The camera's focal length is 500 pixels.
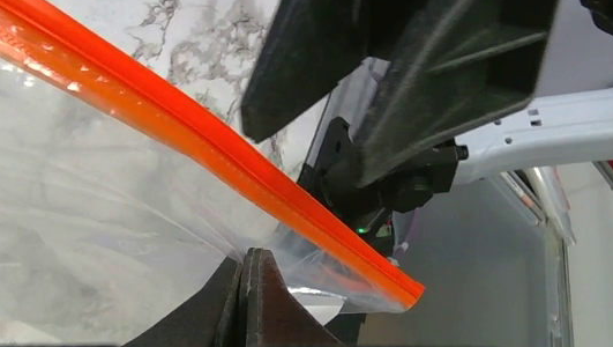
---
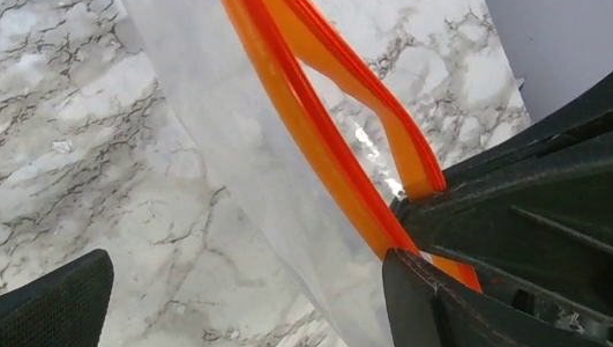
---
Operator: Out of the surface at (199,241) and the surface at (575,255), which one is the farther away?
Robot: surface at (199,241)
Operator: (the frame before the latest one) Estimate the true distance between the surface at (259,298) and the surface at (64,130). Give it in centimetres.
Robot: 31.1
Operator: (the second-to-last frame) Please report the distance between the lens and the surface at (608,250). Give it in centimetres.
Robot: 232.8
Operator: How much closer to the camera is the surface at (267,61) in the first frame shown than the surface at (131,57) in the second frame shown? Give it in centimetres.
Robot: 15.6
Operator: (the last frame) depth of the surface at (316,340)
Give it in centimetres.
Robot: 38.1
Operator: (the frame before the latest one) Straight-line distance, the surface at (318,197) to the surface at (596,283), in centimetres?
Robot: 221.7
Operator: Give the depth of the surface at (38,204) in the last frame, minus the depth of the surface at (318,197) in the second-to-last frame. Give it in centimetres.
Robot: -24.7
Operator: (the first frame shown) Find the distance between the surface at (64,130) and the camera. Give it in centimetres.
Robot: 35.5
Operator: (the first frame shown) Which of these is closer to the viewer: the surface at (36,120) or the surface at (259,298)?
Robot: surface at (259,298)
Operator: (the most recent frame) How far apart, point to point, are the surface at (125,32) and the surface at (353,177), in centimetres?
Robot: 23.3
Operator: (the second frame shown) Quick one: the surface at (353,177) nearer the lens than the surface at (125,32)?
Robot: Yes
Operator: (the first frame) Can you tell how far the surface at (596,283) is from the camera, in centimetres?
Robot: 227.1
